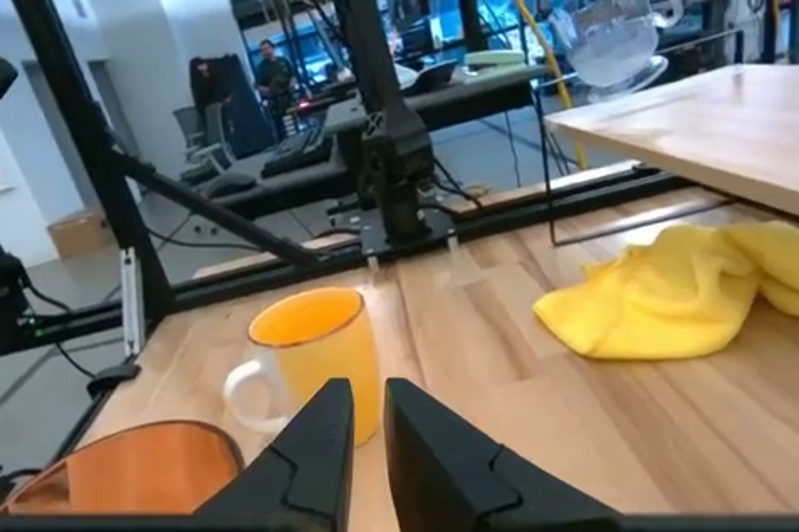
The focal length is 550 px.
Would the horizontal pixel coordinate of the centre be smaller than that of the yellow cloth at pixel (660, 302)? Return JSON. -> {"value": "yes"}
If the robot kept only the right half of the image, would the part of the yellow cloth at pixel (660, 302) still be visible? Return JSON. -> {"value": "yes"}
